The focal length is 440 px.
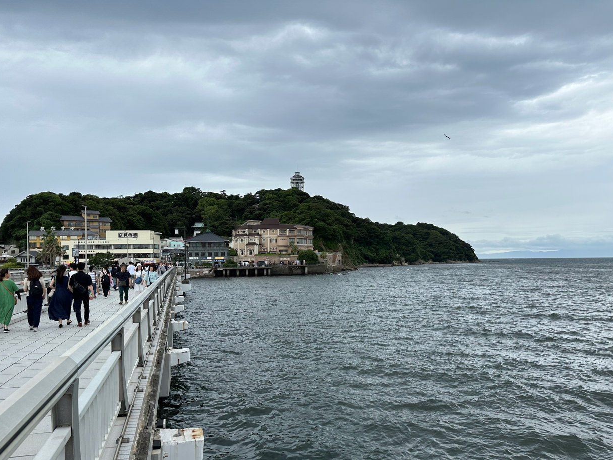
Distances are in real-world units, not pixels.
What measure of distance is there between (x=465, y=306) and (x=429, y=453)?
86.1ft

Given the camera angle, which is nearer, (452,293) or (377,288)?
(452,293)

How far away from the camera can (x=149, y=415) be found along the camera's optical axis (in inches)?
221

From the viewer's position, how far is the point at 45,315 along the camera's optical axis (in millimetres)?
13357

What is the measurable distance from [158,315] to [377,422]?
22.0ft

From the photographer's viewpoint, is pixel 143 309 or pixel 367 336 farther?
pixel 367 336

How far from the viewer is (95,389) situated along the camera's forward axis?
3.29 meters

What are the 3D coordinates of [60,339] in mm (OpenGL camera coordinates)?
(-5152, -2313, -9406)

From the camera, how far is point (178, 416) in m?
11.0

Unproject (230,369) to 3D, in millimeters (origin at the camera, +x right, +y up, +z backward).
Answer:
(-2551, -4708, -15018)

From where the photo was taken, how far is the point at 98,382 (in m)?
3.47

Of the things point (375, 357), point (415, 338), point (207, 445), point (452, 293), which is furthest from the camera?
point (452, 293)

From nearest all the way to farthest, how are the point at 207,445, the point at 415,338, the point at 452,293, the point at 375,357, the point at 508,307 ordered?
the point at 207,445 < the point at 375,357 < the point at 415,338 < the point at 508,307 < the point at 452,293

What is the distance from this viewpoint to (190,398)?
12277 millimetres

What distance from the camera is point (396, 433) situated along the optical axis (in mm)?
9970

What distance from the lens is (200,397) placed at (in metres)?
12.3

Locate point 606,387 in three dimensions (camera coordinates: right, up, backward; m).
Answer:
(8.82, -4.64, -12.95)

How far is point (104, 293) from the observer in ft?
67.4

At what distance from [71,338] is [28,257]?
73536 millimetres

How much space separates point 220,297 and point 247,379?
29.7 meters

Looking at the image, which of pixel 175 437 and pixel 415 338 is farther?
pixel 415 338

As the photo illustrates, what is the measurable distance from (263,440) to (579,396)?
29.1 feet

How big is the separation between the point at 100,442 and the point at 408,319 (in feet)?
78.9
